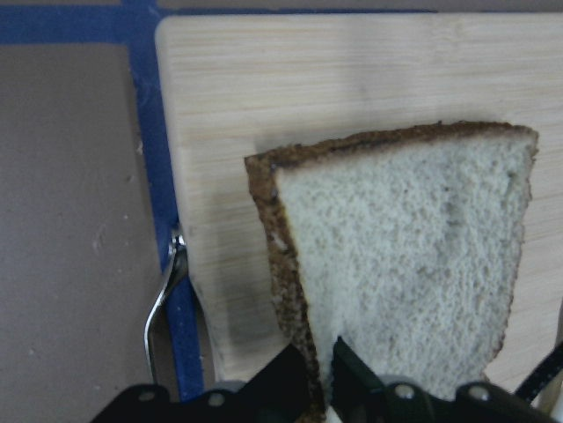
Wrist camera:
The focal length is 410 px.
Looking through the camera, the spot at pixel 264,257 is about 140 mm away.
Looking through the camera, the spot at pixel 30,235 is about 127 mm away.
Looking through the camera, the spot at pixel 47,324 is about 136 mm away.
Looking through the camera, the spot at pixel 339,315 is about 131 mm away.
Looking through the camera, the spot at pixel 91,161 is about 127 mm away.
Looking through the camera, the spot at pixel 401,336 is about 145 mm away.
